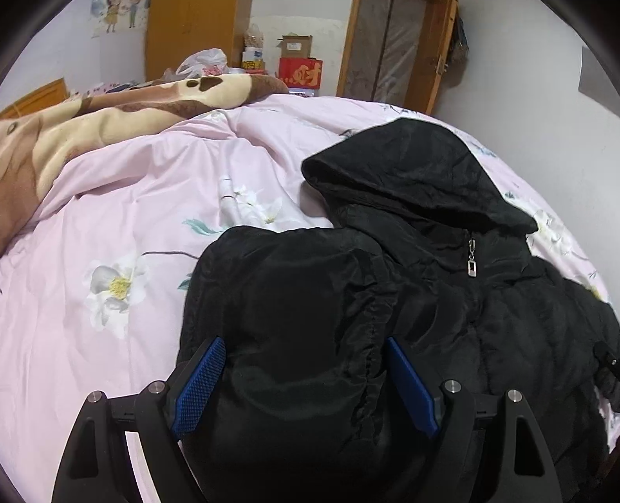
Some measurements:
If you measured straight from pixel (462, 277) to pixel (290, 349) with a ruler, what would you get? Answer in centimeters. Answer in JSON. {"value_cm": 18.4}
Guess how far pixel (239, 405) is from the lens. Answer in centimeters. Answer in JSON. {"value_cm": 8.6}
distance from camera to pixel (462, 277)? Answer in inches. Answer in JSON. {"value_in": 7.8}
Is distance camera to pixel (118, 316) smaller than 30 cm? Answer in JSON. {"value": true}
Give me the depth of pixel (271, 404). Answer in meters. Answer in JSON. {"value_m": 0.087}
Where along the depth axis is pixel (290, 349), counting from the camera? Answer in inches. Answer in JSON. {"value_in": 4.1}
